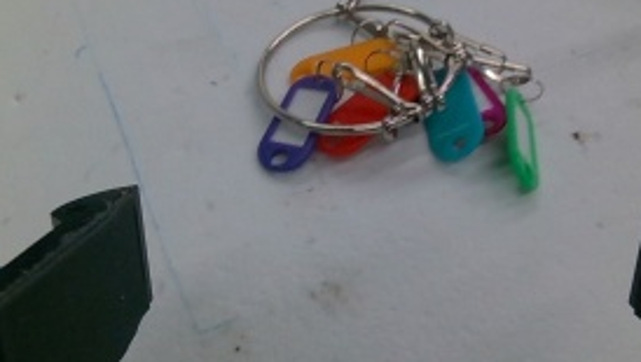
Give me the depth of pixel (438, 115).
20.3cm
Give me the depth of pixel (258, 330).
15.8cm
Give me the depth of pixel (235, 321).
15.9cm
Give me the depth of pixel (209, 120).
20.8cm
Give me the depth of pixel (125, 61).
22.6cm
Give me the depth of pixel (621, 66).
24.1cm
